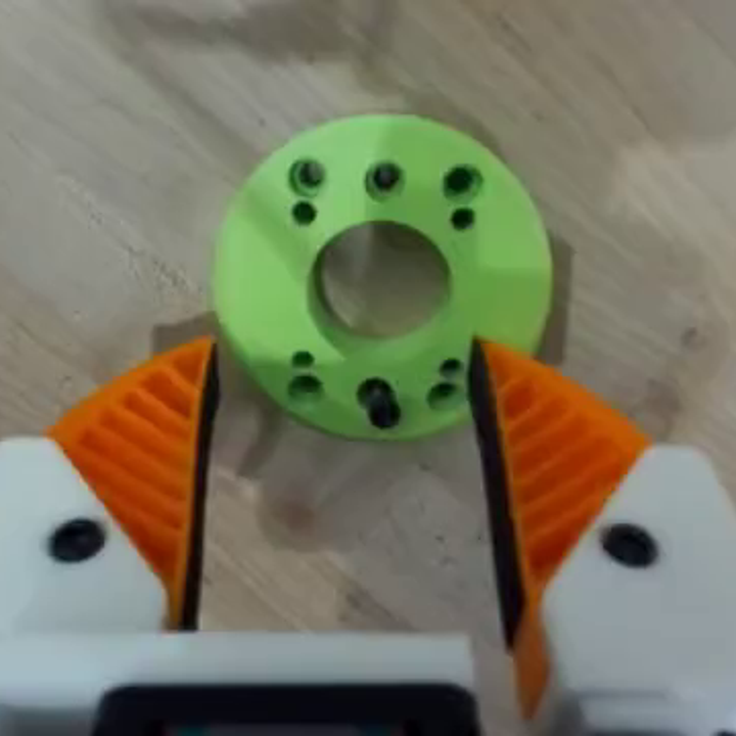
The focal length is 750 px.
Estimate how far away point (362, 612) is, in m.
0.249
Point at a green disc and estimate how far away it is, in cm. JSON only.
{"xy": [366, 387], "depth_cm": 20.7}
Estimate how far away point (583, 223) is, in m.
0.206
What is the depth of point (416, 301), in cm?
21.1
